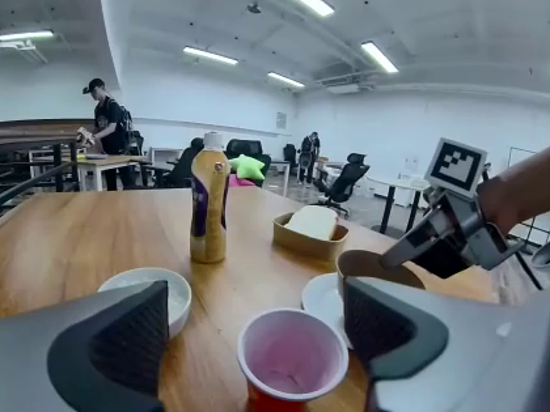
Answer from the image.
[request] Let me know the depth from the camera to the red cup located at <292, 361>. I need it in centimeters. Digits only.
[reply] 13.4
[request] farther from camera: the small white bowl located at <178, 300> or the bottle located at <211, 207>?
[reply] bottle
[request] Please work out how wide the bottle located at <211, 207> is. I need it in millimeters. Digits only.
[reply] 50
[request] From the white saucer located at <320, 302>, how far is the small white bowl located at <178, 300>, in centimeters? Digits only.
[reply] 18.2
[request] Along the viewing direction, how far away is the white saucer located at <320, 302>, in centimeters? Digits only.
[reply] 24.1
